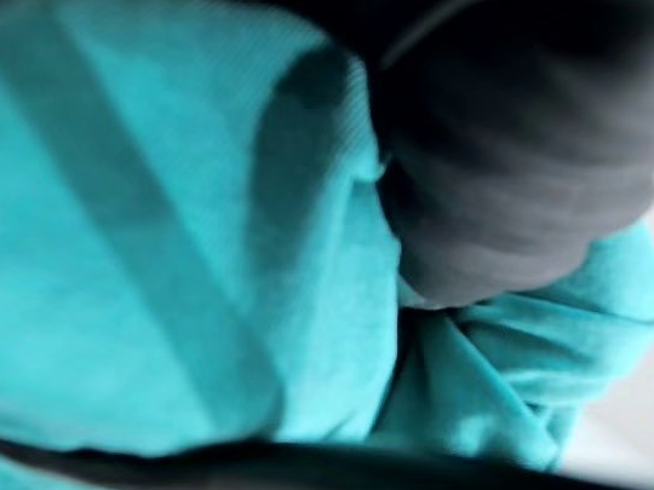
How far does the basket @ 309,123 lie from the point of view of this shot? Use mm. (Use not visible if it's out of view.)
not visible

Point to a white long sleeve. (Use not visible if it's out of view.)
not visible

